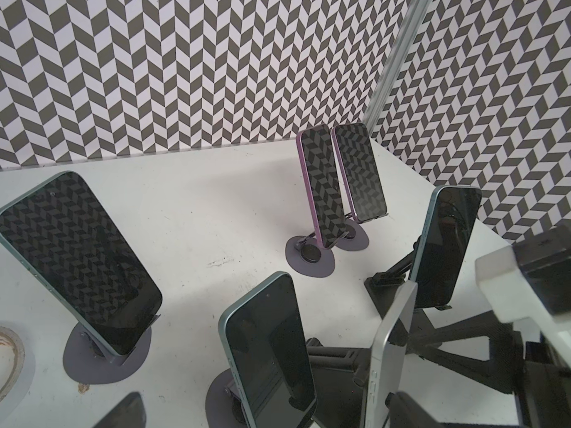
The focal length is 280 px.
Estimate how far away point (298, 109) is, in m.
0.700
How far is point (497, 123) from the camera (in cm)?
61.7
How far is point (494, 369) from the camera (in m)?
0.225
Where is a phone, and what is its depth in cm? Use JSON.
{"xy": [55, 228], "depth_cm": 20.4}
